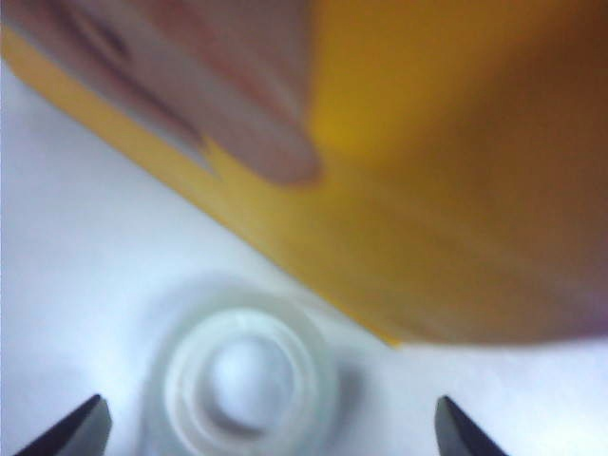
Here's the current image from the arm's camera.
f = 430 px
Which side of the fingers is the tape at pixel (249,380) on, and how far over? Answer in a sentence.

The TCP must translate sideways to align with the tape at pixel (249,380), by 9 mm left.

Along the line the hand is pointing, how far ahead of the fingertips does the tape at pixel (249,380) lie? Answer in a sentence.

The axial distance from the jaws to the tape at pixel (249,380) is 21 mm.

